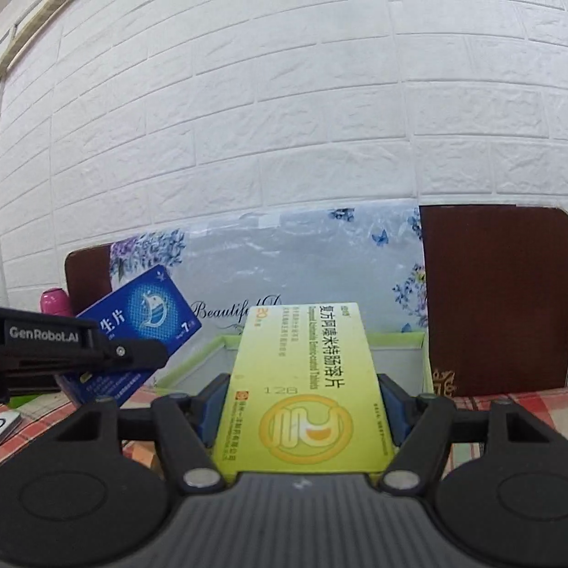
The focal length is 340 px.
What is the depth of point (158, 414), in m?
0.081
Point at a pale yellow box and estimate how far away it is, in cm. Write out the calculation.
Location: (304, 408)
Endpoints: (227, 394), (378, 389)
Apparent size = √((378 − 227)² + (394 − 389)²) = 151 px
Real size ≈ 5.5 cm
Depth = focal length × real size / apparent size = 340 × 5.5 / 151 = 12.4 cm
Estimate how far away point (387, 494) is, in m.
0.052
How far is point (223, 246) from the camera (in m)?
0.453
